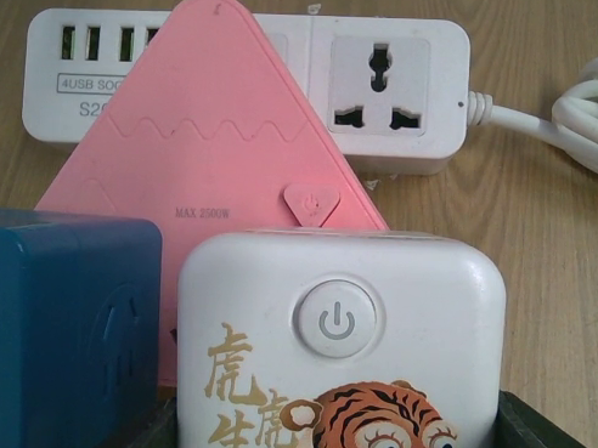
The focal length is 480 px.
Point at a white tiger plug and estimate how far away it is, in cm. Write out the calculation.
Position in the image: (339, 373)
Edges: (179, 387), (498, 387)
Span in pixels = 498 - 179 = 319 px
Real span ≈ 5.4 cm
Depth = focal length · real span / span in pixels = 480 · 5.4 / 319 = 8.1 cm
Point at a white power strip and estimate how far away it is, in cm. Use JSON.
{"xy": [393, 81], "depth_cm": 16.3}
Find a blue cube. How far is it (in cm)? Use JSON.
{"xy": [41, 349], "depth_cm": 8.4}
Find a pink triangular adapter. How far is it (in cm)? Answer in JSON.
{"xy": [216, 153], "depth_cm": 13.5}
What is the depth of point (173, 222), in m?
0.14
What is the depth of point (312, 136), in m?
0.14
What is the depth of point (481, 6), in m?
0.22
